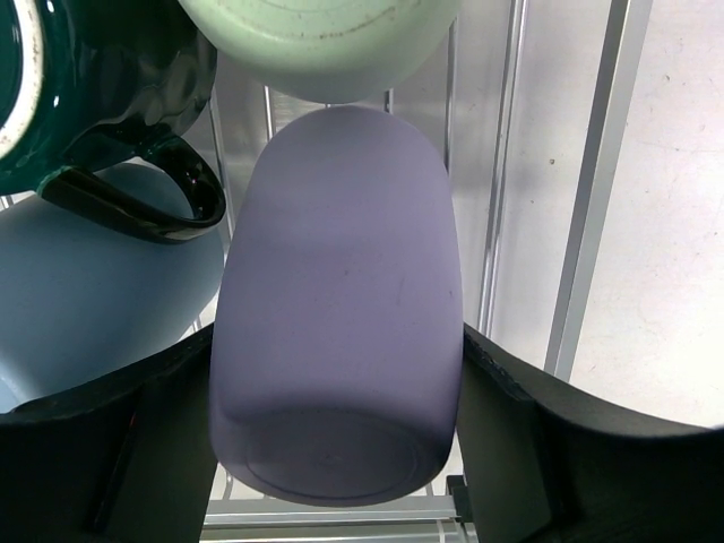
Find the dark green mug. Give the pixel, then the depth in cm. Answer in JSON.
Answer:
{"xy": [102, 91], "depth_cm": 10.1}

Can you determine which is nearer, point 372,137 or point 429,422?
point 429,422

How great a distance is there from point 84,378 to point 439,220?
0.335ft

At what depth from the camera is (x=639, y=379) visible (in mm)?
294

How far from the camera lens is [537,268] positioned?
258 millimetres

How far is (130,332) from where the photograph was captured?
0.13 metres

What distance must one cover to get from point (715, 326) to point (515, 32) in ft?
0.73

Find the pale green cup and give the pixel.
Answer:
(328, 40)

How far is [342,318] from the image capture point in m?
0.09

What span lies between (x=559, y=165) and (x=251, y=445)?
0.21 m

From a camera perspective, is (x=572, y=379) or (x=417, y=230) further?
(x=572, y=379)

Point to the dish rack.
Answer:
(588, 204)

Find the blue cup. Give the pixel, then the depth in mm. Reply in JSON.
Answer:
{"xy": [91, 294], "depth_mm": 121}

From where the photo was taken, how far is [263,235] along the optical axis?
0.11m

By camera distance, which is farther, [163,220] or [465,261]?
[465,261]

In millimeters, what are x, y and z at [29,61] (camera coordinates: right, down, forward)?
(-67, -43, 88)

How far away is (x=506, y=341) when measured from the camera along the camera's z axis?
279 mm

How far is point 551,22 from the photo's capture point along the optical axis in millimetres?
204

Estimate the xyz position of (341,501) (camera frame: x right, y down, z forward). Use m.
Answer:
(-0.005, 0.060, 0.117)

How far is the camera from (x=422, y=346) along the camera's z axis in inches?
3.80

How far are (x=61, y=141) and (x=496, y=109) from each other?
18.9cm

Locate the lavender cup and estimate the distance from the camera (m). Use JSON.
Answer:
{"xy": [339, 306], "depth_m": 0.095}
